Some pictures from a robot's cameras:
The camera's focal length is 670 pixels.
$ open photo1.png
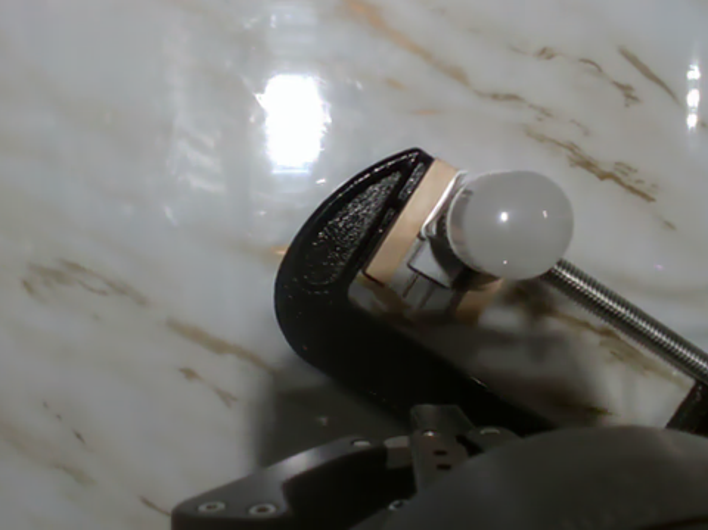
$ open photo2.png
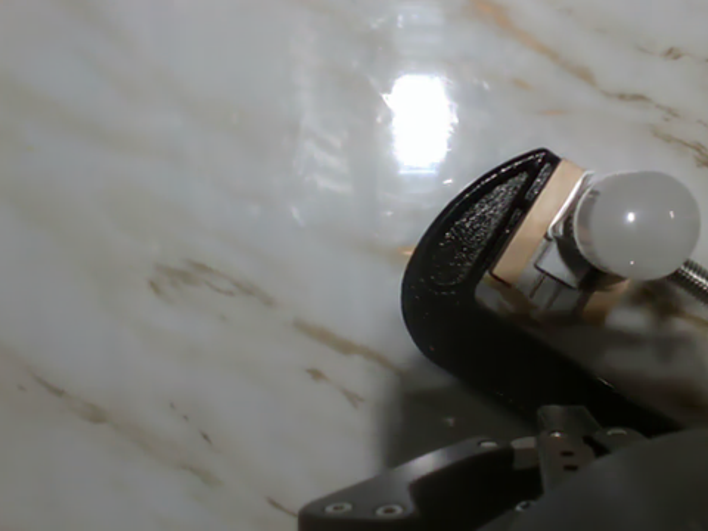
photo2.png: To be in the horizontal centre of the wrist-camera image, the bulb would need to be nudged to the left.
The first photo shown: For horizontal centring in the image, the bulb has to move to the left.
